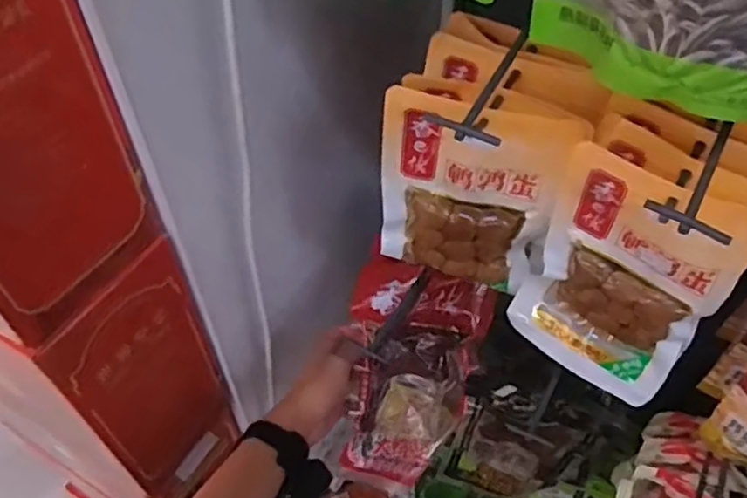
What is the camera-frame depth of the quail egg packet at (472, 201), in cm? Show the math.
Opposite edges: (384, 99), (589, 138)
Actual size across the view ≈ 14.1 cm
Apparent size = sqrt((589 - 384)^2 + (138 - 99)^2) = 209 px
Focal length ≈ 670 px
Depth = focal length * actual size / apparent size = 670 * 14.1 / 209 = 45.2 cm
